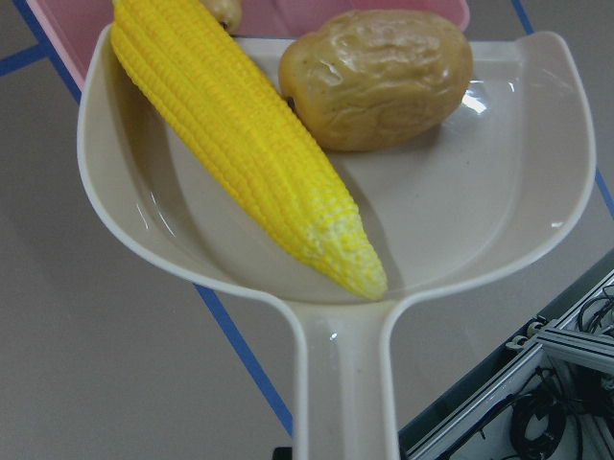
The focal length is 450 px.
<question>what is distance of the yellow corn cob at (239, 143) to the camera
A. 17 cm
B. 29 cm
C. 10 cm</question>
<answer>A</answer>
<question>Of the beige dustpan at (480, 240) and the spot at (357, 379), which has the smaller depth?
A. the spot at (357, 379)
B. the beige dustpan at (480, 240)</question>
<answer>A</answer>
<question>how far is the beige dustpan at (480, 240) from the brown potato at (380, 78) in real life
A. 8 cm
B. 5 cm</question>
<answer>A</answer>
<question>Report the depth value at the brown potato at (380, 78).
A. 9 cm
B. 18 cm</question>
<answer>B</answer>
<question>Which one is less deep in the scene, the spot at (497, 326) or the spot at (238, 123)?
A. the spot at (497, 326)
B. the spot at (238, 123)</question>
<answer>B</answer>
<question>Quick one: depth of the spot at (427, 405)?
A. 28 cm
B. 40 cm</question>
<answer>B</answer>
<question>What's the spatial distance between the yellow corn cob at (239, 143) and the spot at (357, 379)?
A. 10 cm
B. 18 cm</question>
<answer>A</answer>
